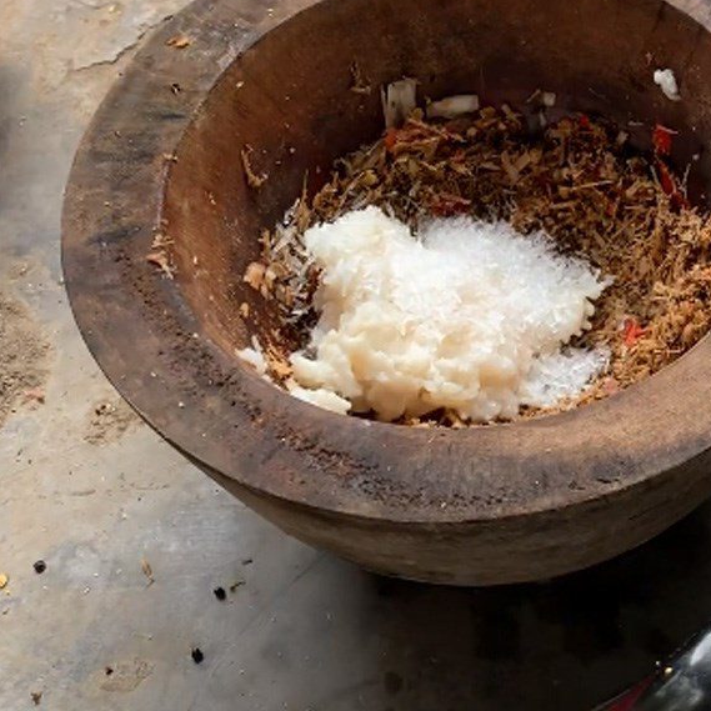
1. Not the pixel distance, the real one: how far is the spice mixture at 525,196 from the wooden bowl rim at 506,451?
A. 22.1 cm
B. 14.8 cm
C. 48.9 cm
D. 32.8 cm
B. 14.8 cm
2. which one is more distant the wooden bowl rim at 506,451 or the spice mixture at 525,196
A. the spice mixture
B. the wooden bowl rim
A. the spice mixture
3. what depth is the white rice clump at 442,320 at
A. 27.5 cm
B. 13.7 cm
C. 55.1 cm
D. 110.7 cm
C. 55.1 cm
